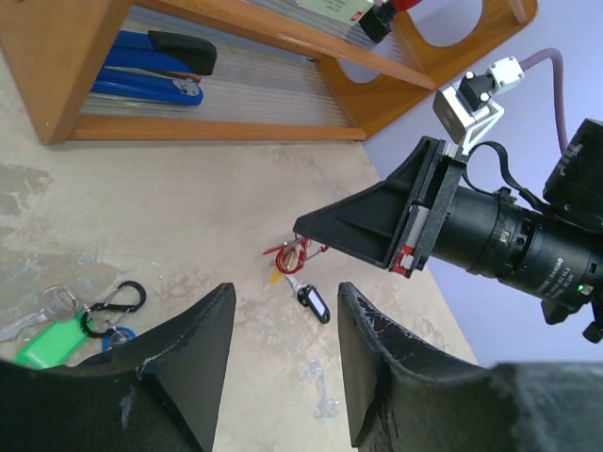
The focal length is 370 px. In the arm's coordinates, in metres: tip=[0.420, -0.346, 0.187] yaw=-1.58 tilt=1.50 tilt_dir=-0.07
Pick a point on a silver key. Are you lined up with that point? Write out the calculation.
Silver key: at (57, 310)
Spot straight below the gripper: (132, 378)
Error right in the image ~ -0.059 m
Error up in the image ~ 0.030 m
Image right, in the arm's axes = (cos(yaw), sin(yaw)) = (cos(-1.58), sin(-1.58)) = (-0.009, -1.000)
Image up, in the arm's axes = (-sin(yaw), cos(yaw)) = (1.000, -0.009)
Move = error right * image right + error up * image up = -0.059 * (-0.009, -1.000) + 0.030 * (1.000, -0.009) = (0.031, 0.059) m
New position = tip + move = (0.420, -0.346) + (0.031, 0.059) = (0.451, -0.287) m
Length of the move = sqrt(0.031**2 + 0.059**2) = 0.067 m
Lined up (within 0.02 m)? 0.067 >= 0.02, so no
